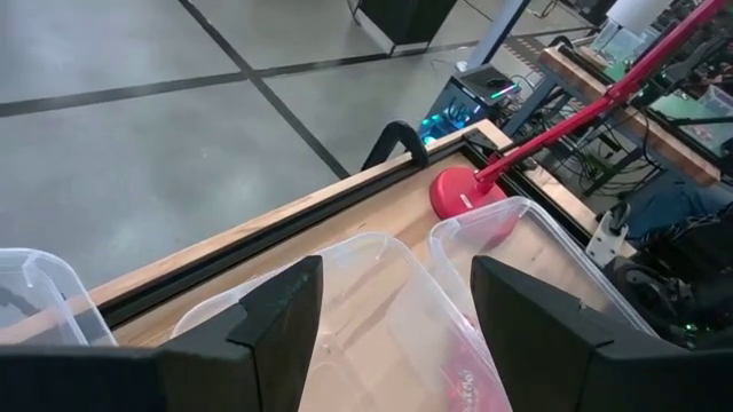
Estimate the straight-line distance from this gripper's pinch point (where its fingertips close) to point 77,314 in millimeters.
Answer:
178

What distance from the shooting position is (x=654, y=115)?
4.681ft

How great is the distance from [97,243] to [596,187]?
267.2cm

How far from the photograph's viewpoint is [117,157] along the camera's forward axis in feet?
4.601

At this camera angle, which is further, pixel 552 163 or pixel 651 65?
pixel 552 163

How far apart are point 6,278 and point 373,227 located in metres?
0.371

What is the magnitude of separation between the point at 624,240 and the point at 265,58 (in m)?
2.082

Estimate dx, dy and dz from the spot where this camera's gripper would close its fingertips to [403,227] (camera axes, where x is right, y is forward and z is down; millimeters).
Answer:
(38, 417, 6)

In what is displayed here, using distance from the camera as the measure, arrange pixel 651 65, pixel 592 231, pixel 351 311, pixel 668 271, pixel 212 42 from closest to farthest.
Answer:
pixel 351 311, pixel 651 65, pixel 668 271, pixel 592 231, pixel 212 42

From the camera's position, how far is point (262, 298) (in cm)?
7.5

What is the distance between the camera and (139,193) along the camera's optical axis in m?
1.342

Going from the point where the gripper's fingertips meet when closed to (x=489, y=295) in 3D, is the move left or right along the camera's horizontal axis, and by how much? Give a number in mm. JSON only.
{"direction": "right", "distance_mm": 20}

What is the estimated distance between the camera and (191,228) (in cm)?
133.7

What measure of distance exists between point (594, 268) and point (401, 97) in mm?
2303

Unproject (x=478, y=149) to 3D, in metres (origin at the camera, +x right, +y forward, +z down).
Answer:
(0.204, 0.695, -0.113)

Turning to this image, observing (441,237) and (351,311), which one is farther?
(351,311)

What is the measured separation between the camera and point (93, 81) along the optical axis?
158.7 centimetres

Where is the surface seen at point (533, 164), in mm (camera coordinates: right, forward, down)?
(338, 762, -93)

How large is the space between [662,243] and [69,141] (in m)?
1.788

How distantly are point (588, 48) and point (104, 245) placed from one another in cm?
204.9

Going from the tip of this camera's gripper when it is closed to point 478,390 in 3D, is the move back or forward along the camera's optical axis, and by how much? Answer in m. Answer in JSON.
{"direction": "forward", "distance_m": 0.182}

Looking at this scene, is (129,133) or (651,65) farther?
(129,133)

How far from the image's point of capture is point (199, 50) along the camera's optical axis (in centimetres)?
199.4

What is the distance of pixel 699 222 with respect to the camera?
51.9cm

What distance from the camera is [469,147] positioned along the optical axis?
69.9 cm

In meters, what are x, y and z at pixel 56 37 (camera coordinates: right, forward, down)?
(-1.416, 1.662, -0.781)

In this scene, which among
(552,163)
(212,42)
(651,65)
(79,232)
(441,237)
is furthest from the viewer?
(552,163)
